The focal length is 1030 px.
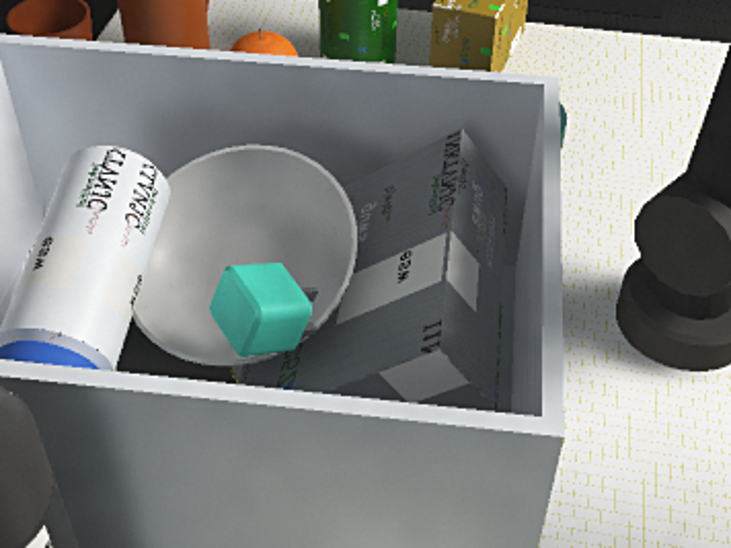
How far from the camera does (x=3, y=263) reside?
0.759 meters

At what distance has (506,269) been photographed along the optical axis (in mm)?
794

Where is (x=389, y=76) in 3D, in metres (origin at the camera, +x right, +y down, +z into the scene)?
(0.016, -0.133, 0.692)

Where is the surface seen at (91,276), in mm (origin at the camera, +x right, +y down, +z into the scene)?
(-152, 1, 567)

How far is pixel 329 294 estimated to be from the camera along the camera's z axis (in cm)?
64.4

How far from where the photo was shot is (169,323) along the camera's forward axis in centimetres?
65.3

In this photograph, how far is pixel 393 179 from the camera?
0.699m

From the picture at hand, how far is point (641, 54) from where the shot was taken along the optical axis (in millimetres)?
1022

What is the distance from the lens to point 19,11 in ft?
2.902

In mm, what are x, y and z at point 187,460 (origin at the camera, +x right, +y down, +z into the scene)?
(-91, 96, 526)

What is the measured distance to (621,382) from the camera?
717mm

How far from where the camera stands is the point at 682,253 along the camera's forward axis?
0.668 meters
